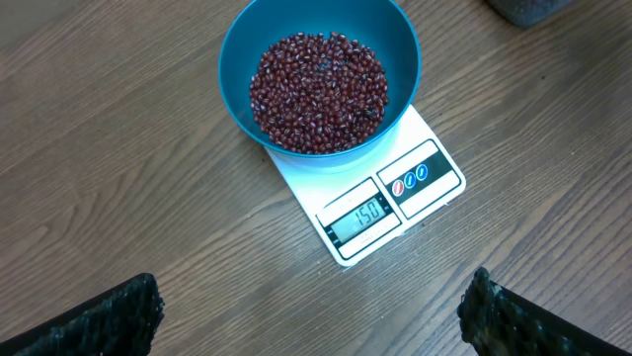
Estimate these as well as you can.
Checking: how far is the spot at (x=456, y=302) from my camera right now?
The camera is 30.7 centimeters from the spot at (x=456, y=302).
Distance, the spot at (x=368, y=312) to the spot at (x=20, y=235)?
~39.1 centimeters
Guess how far the spot at (x=299, y=60) is from the lens.
Estimated at 31.7 centimeters.
Let me know the depth of the spot at (x=50, y=58).
About 41.0 centimeters.
